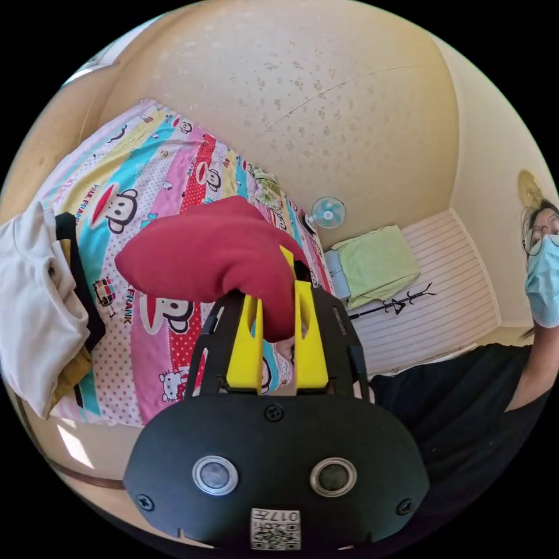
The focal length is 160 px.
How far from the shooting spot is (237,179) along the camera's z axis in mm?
959

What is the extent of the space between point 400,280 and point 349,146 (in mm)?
1897

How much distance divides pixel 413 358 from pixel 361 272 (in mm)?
1596

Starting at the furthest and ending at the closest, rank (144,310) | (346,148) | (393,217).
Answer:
(393,217) → (346,148) → (144,310)

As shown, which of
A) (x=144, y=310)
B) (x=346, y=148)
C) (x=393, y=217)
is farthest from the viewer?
(x=393, y=217)

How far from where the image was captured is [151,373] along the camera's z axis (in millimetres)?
299

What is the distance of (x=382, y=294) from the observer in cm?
220.1

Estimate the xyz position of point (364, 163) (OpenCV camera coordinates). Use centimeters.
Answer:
(84.8, -125.8, 128.2)

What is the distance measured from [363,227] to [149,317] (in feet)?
8.873

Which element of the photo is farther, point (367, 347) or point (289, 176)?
point (367, 347)

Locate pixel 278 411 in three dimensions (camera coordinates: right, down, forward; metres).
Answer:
(-0.002, 0.044, 0.048)

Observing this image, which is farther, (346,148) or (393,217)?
(393,217)

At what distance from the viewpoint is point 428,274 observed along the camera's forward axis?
2.005m

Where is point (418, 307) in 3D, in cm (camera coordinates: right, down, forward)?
(213.4, 33.2, 202.5)

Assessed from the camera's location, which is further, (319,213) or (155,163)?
(319,213)

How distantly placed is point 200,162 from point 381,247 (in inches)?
98.74

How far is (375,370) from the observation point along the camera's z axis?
6.974ft

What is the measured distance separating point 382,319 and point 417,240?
4.935 feet

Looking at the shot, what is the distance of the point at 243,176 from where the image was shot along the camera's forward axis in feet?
3.411

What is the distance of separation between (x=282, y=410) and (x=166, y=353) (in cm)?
46.2

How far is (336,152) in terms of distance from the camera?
1177 millimetres

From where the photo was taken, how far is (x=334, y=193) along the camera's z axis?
5.369 ft

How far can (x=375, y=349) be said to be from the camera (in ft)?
7.306
